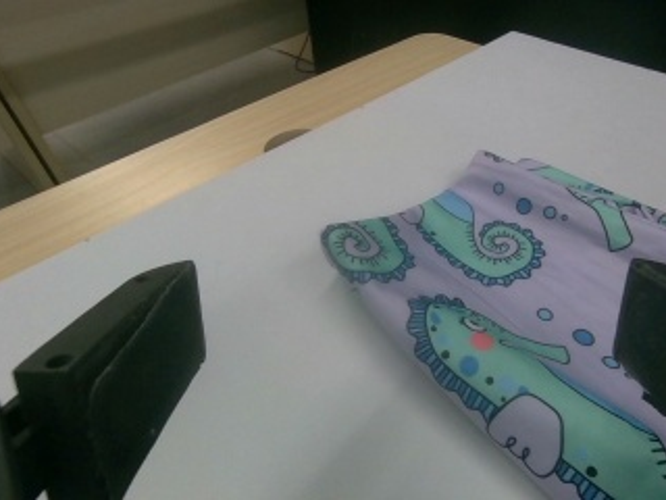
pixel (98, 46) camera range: 47 inches
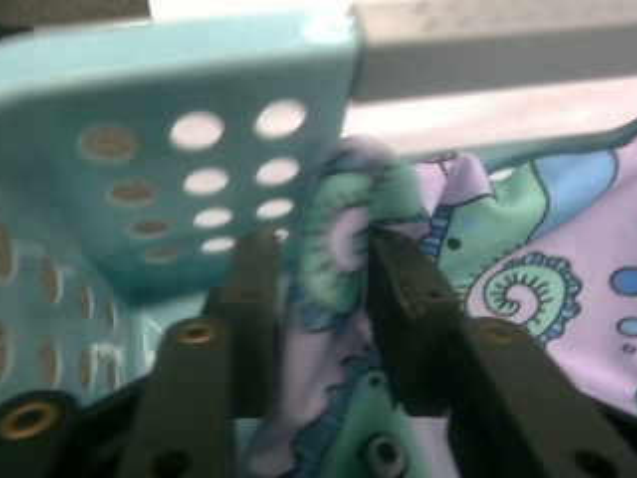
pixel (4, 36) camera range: 36 inches
